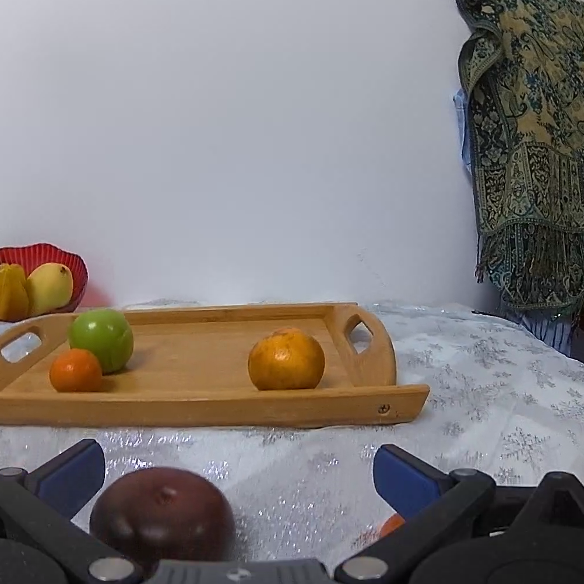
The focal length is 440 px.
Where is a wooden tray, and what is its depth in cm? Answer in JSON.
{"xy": [187, 408], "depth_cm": 27.9}
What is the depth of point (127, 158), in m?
0.714
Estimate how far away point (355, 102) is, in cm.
66.5
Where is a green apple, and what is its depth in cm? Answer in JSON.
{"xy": [101, 331], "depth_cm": 35.6}
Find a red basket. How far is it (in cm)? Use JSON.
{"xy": [44, 253], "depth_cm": 70.6}
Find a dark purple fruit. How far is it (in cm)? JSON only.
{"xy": [161, 519], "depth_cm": 16.2}
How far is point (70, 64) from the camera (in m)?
0.656
